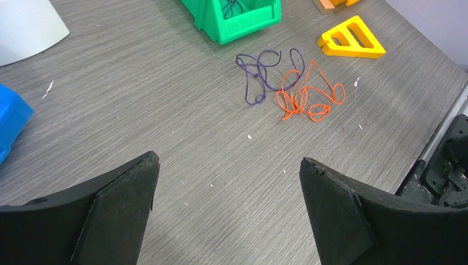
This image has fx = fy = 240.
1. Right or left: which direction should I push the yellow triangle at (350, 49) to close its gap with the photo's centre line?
Left.
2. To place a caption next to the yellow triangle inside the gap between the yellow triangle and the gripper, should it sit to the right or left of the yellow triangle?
Left.
